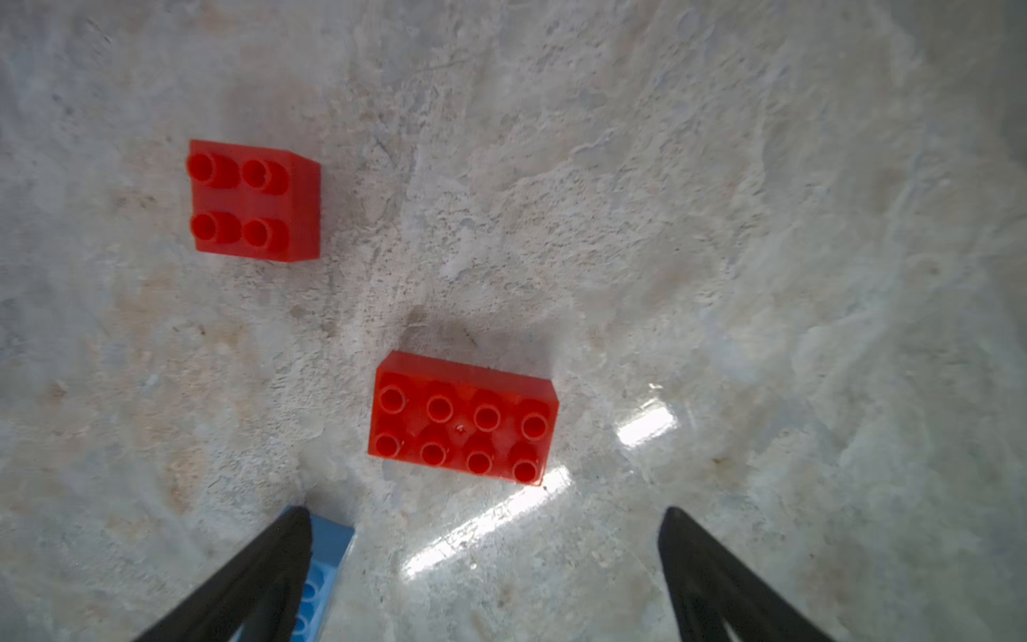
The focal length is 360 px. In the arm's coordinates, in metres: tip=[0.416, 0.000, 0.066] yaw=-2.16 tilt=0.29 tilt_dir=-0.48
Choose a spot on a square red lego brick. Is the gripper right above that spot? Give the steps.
Square red lego brick: pixel (254, 185)
Going straight down, the gripper lands at: (497, 459)
Error right in the picture ≈ -0.074 m
Error up in the picture ≈ 0.085 m
Picture right, in the arm's axes = (cos(yaw), sin(yaw)) = (cos(-2.16), sin(-2.16)) = (-0.556, -0.831)
Picture up, in the arm's axes = (-sin(yaw), cos(yaw)) = (0.831, -0.556)
Move = error right × picture right + error up × picture up = -0.074 × (-0.556, -0.831) + 0.085 × (0.831, -0.556) = (0.112, 0.014) m
Goal = tip + move = (0.416, 0.000) + (0.112, 0.014) = (0.528, 0.014) m
Length of the move = √(0.112² + 0.014²) = 0.113 m
Lined up (within 0.02 m)? 0.113 ≥ 0.02, so no
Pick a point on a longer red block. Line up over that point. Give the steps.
Longer red block: pixel (461, 418)
Going straight down, the gripper lands at: (497, 459)
Error right in the picture ≈ -0.012 m
Error up in the picture ≈ 0.014 m
Picture right, in the arm's axes = (cos(yaw), sin(yaw)) = (cos(-2.16), sin(-2.16)) = (-0.556, -0.831)
Picture up, in the arm's axes = (-sin(yaw), cos(yaw)) = (0.831, -0.556)
Move = error right × picture right + error up × picture up = -0.012 × (-0.556, -0.831) + 0.014 × (0.831, -0.556) = (0.018, 0.002) m
Goal = tip + move = (0.416, 0.000) + (0.018, 0.002) = (0.434, 0.002) m
Length of the move = √(0.018² + 0.002²) = 0.018 m
Lined up already (within 0.02 m)? 0.018 < 0.02, so yes
